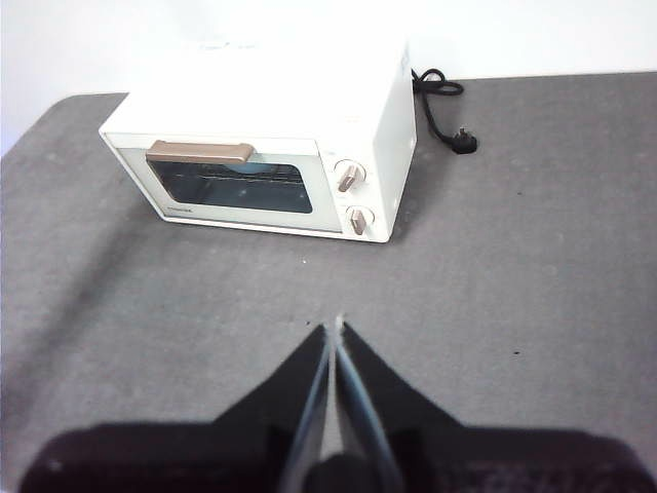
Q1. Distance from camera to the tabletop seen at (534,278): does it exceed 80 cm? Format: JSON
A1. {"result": false}

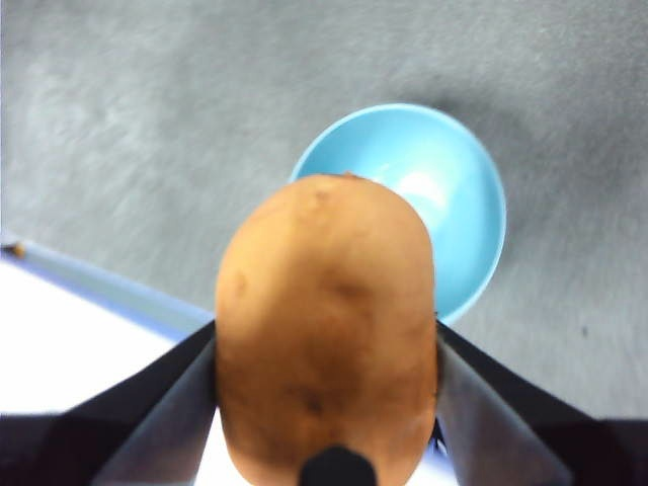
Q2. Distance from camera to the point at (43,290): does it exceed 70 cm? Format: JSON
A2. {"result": false}

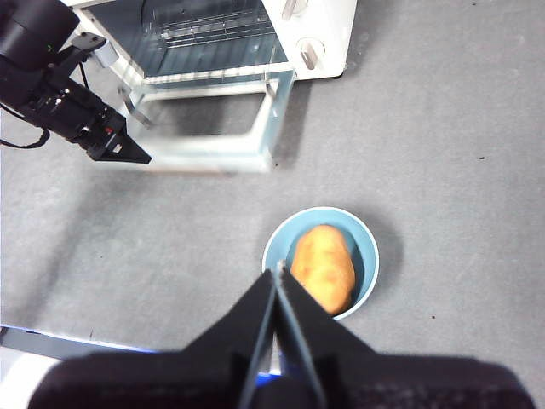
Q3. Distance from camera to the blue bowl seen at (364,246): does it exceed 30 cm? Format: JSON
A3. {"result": true}

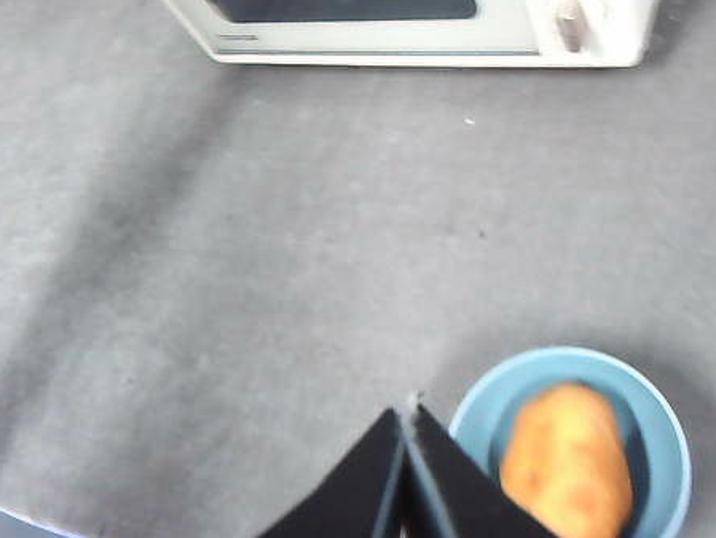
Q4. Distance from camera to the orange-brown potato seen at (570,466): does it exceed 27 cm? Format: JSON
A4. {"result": true}

